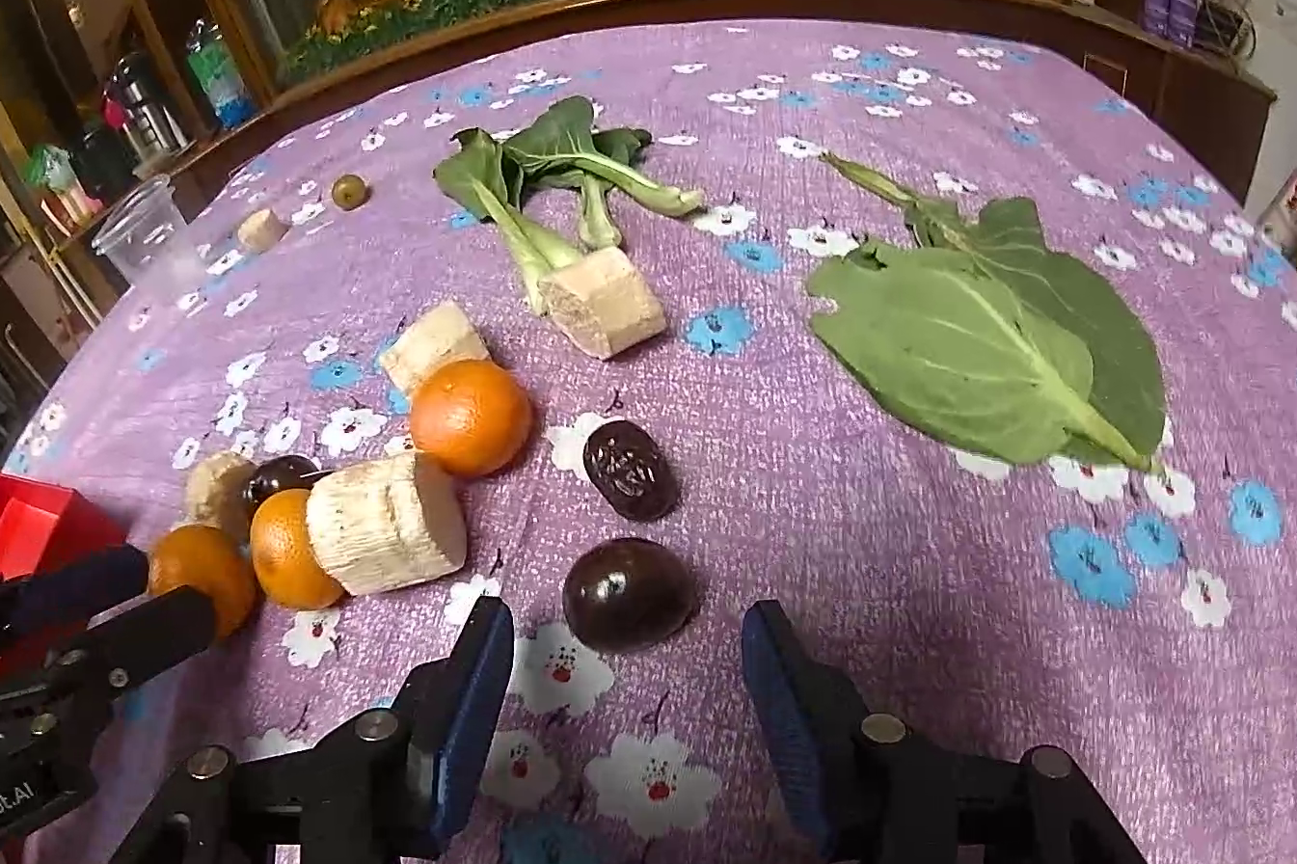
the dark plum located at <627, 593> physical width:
1.2 inches
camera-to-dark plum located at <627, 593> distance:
4.7 inches
